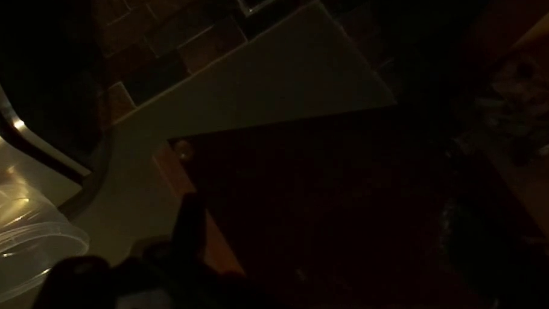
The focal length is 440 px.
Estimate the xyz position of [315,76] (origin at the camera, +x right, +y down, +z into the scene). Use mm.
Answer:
(58, -114, 653)

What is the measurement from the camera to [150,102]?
0.67 meters

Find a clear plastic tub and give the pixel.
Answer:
(4, 248)

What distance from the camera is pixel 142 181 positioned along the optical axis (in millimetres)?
646

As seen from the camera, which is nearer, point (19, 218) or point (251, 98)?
point (19, 218)

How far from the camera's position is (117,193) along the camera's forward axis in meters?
0.64

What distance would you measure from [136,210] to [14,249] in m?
0.17

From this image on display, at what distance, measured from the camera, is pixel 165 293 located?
10.4 centimetres

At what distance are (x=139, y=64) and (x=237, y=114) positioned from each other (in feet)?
0.58

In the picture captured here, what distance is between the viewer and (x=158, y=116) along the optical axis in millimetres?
662

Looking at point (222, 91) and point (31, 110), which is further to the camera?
point (222, 91)

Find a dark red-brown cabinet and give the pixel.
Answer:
(333,206)

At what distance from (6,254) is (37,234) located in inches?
4.35

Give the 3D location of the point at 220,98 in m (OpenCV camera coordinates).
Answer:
(-0.081, -0.084, 0.658)

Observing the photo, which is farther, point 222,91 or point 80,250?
point 222,91

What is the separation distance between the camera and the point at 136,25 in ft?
2.26

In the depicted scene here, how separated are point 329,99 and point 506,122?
22.1cm

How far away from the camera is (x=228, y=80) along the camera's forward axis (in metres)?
0.66

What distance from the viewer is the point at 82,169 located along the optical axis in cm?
59.1
